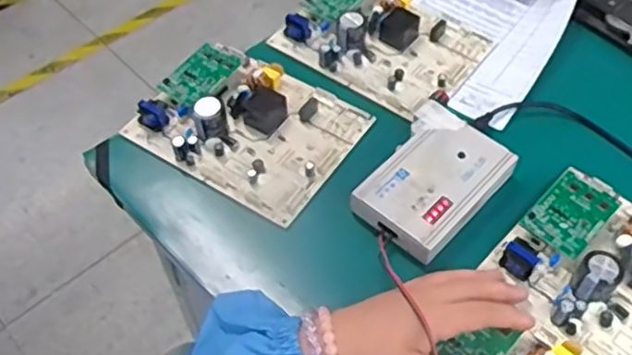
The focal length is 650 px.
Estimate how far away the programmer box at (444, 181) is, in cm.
54.1
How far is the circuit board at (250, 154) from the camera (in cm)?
58.6
